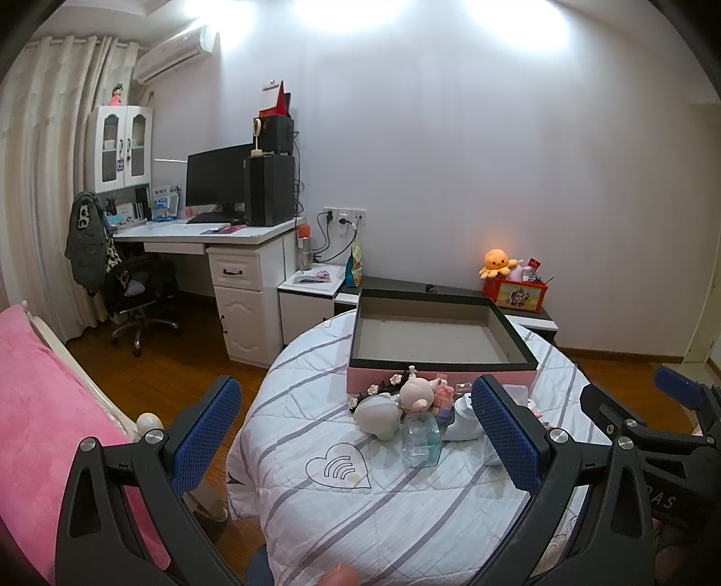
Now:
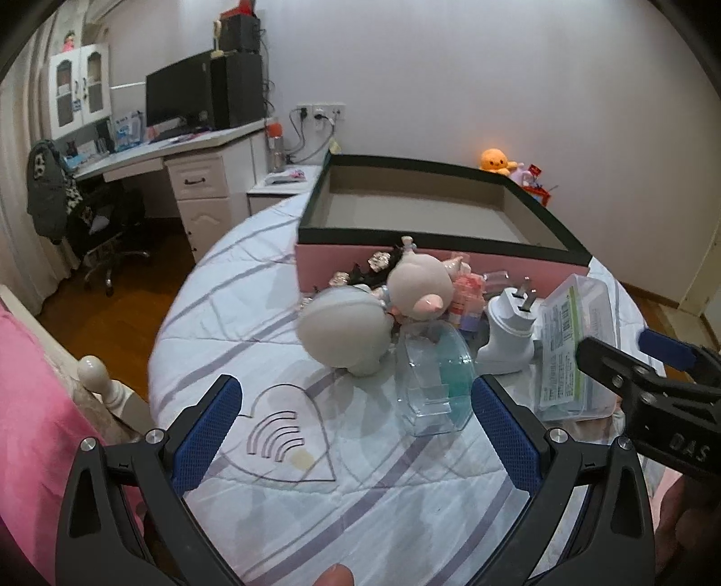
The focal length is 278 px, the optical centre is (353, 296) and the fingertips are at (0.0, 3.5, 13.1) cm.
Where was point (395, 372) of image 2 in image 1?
[401, 438]
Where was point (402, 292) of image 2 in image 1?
[407, 398]
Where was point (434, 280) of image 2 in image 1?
[424, 392]
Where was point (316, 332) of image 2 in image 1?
[364, 417]
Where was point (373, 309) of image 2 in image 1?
[392, 406]
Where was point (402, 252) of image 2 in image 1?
[408, 375]
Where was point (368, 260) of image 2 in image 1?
[389, 378]
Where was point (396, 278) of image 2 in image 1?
[404, 390]
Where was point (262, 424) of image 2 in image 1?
[331, 462]
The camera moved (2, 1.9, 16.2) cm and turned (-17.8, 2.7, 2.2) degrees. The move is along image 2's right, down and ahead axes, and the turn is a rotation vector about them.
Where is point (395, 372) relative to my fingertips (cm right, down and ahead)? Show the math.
Match in image 1: (401, 438)
Lens distortion: too large to triangulate
Estimated depth ≈ 16.9 cm
Right of the camera ≈ 2.6 cm
Down from the camera ≈ 4.8 cm
From the fingertips = (right, down, depth) - fingertips = (2.6, 4.8, 16.9) - (0.0, 3.5, 13.1) = (2.6, 1.3, 3.8) cm
Between the fingers? no
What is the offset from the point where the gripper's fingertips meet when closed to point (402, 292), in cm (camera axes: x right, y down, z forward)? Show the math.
Match in image 1: (407, 398)
Lens distortion: too large to triangulate
Estimated depth ≈ 15.5 cm
Right of the camera = (x - centre x) * depth / focal length = (402 - 353) * 15.5 / 278 = 2.7 cm
Down from the camera = (y - centre y) * depth / focal length = (292 - 296) * 15.5 / 278 = -0.2 cm
From the fingertips = (right, down, depth) - fingertips = (2.7, -0.2, 15.5) - (0.0, 3.5, 13.1) = (2.7, -3.7, 2.4) cm
Between the fingers? no
